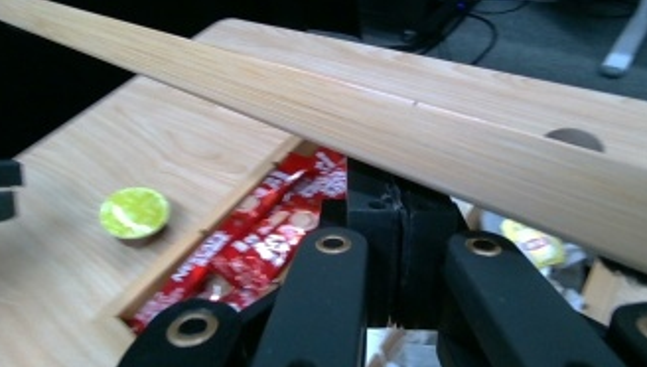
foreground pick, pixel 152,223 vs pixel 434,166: Pixel 434,166.
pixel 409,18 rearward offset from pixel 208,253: 52 inches.
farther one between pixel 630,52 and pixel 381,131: Pixel 630,52.
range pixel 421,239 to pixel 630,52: 65 inches.
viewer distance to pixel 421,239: 3 inches.
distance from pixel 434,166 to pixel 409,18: 66 inches.
